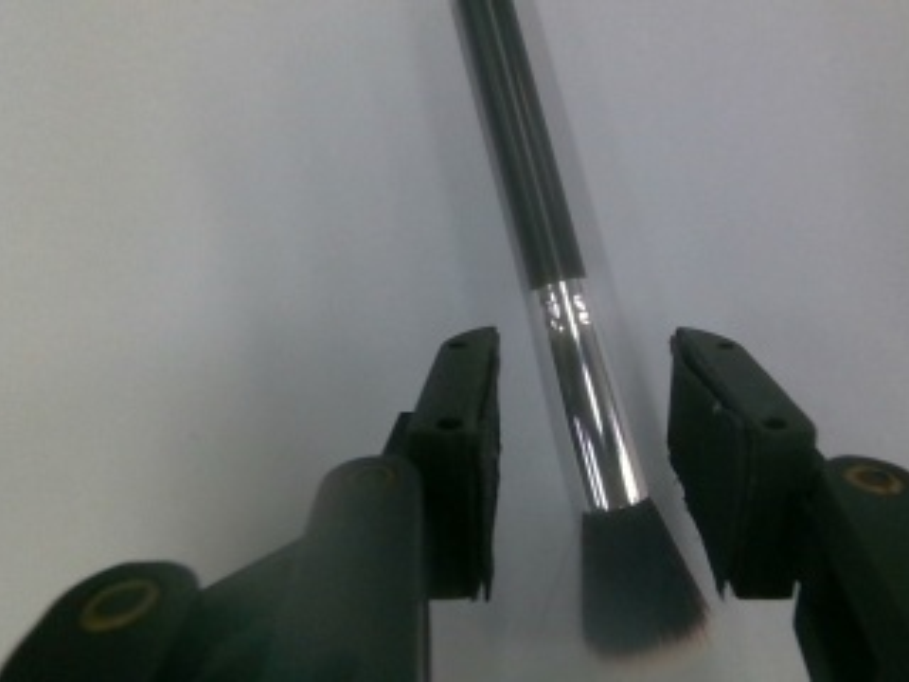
The width across the silver ferrule at column 606, row 461 works out to 0.4 inches.
Taking its longest dimension, the silver ferrule at column 606, row 461 measures about 1.8 inches.
The scene depth at the brush at column 646, row 603 is 5.1 inches.
